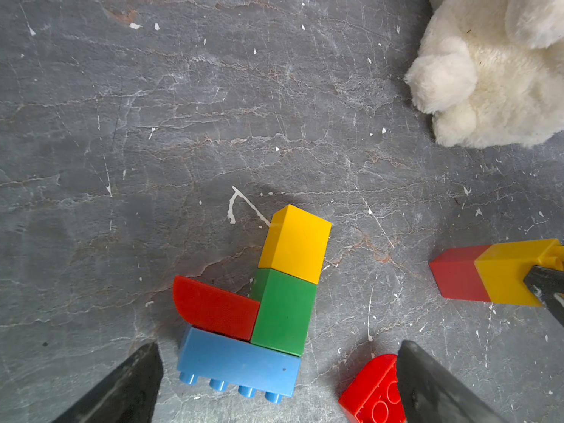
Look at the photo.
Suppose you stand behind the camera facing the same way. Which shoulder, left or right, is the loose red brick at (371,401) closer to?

right

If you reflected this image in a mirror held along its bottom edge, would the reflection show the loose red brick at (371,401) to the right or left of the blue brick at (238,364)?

right

